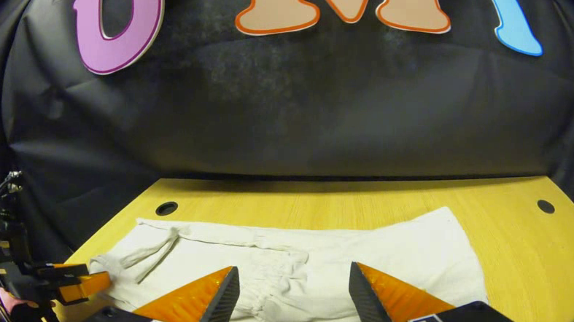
<question>Locate the trousers and estimate the distance from the camera (centimeters).</question>
<answer>(427, 253), 24.4 cm</answer>
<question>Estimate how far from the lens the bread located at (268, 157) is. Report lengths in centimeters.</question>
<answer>I can't see the bread here.</answer>
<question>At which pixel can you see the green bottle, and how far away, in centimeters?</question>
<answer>I'd need a view that shows the green bottle, and this one doesn't.</answer>
